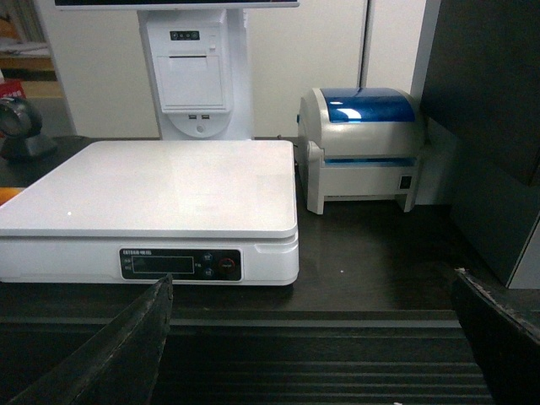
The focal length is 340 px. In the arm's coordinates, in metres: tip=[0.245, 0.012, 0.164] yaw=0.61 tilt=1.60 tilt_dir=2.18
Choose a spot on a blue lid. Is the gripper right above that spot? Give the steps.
Blue lid: at (366, 109)
Spot straight below the gripper: below the picture
Offset right in the picture: about 0.116 m
Offset up in the picture: about 0.426 m
Picture right, in the arm's axes = (cos(yaw), sin(yaw)) = (cos(0.61), sin(0.61)) = (0.820, 0.573)
Picture up, in the arm's axes = (-sin(yaw), cos(yaw)) = (-0.573, 0.820)
Move = offset right * picture right + offset up * picture up = 0.116 * (0.820, 0.573) + 0.426 * (-0.573, 0.820) = (-0.149, 0.416) m
Target = tip + move = (0.245, 0.012) + (-0.149, 0.416) = (0.096, 0.428) m
Distance to move = sqrt((-0.149)^2 + 0.416^2) = 0.442 m
Lined up (within 0.02 m)? 0.442 >= 0.02, so no
